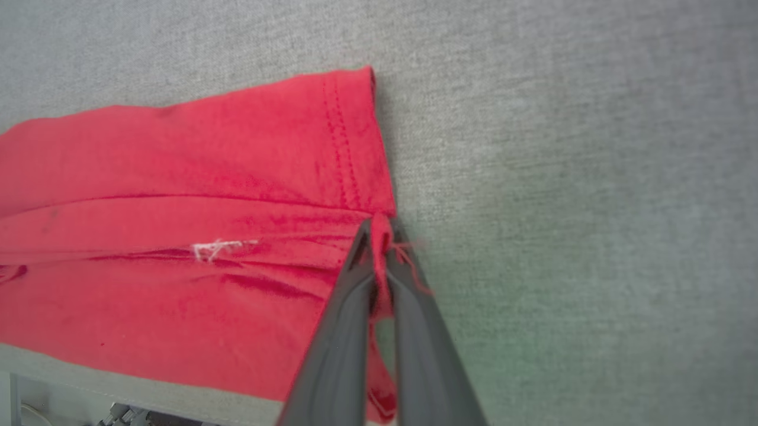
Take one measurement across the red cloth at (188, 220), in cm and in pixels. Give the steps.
Real size ≈ 12.6 cm
Endpoints: (170, 106), (216, 387)
Size in pixels = √((216 - 170)² + (387 - 106)²) = 285 px
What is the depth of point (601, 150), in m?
0.087
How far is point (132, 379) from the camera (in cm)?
14.8
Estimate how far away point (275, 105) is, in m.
0.106
